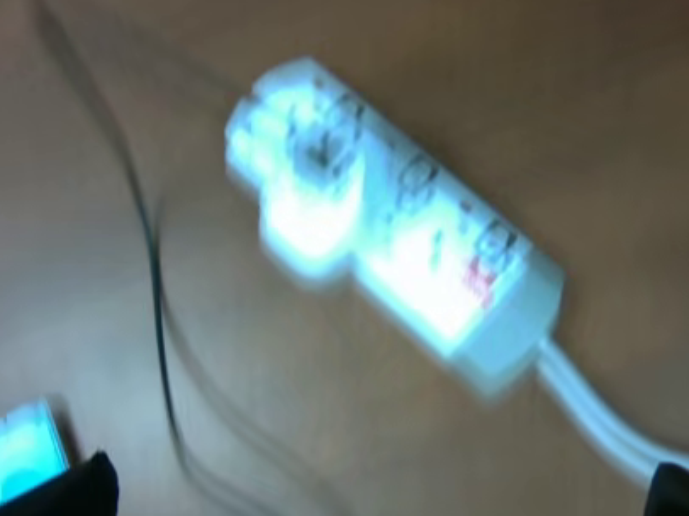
Tell me the sideways distance I'd have to cover to line up with the phone at (19, 452).
233 millimeters to the left
Along the gripper's axis, how far is the phone at (19, 452) ahead of the jaws?
201 millimeters
